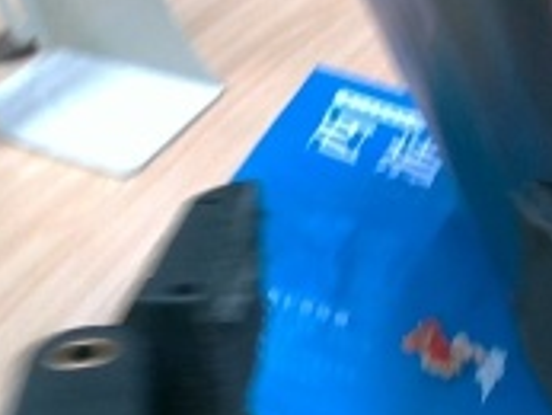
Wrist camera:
Depth of pixel [218, 205] from the viewer? (in centimetres) Number only. -> 10.6
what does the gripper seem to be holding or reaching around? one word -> book
How far from the camera would you say the blue book at [390, 352] is? (in centimetres) Number only. -> 22.1
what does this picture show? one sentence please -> a blurry close-up of a bright blue book with white lettering and a small red and white picture on its cover, on a light wood surface between dark gripper parts, with a pale metal-looking object at the upper left.
Give an estimate of the distance between the blue book at [390, 352] and pixel [320, 244]. (in centimetres) Number only. -> 5.5
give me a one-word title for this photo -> book
